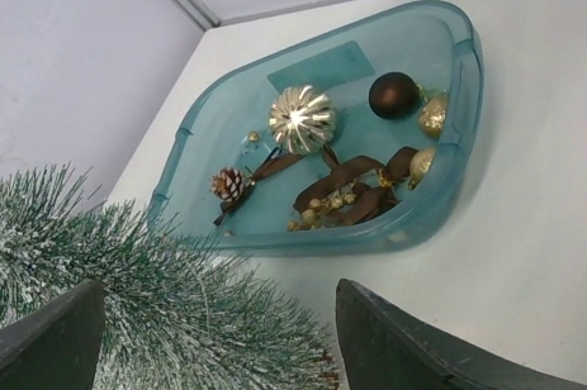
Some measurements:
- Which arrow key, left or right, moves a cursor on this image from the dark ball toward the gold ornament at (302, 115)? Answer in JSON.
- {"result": "left"}
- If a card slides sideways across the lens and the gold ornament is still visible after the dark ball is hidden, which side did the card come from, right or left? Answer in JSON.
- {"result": "right"}
